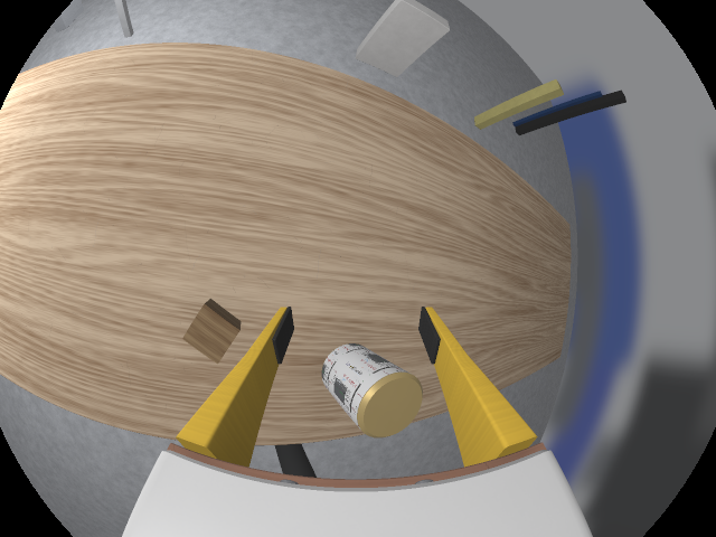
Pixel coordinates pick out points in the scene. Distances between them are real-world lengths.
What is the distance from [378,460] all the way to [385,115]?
1.658 m

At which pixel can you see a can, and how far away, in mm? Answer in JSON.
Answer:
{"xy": [371, 389], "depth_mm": 191}

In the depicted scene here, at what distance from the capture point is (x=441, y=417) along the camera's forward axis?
4.561 ft

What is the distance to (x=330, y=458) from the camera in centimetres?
104.1

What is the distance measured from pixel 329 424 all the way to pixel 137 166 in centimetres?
41.1

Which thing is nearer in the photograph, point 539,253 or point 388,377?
point 388,377

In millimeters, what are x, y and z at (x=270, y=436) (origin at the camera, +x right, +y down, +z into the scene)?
(-114, 219, 250)

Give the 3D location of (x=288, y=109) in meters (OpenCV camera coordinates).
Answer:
(-0.091, -0.207, 0.261)

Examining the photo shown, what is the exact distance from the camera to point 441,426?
4.585 ft

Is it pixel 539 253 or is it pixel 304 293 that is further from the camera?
pixel 539 253

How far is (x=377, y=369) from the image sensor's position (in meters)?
0.214

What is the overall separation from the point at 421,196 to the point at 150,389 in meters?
0.455

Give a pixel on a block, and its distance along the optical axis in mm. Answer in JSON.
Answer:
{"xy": [213, 330], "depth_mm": 193}

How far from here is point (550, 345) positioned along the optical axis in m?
0.628

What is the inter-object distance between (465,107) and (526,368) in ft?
6.260

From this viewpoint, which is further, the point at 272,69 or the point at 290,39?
the point at 290,39

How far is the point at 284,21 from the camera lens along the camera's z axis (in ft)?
2.932

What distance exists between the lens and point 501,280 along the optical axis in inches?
17.76

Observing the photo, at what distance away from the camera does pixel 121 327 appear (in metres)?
0.176
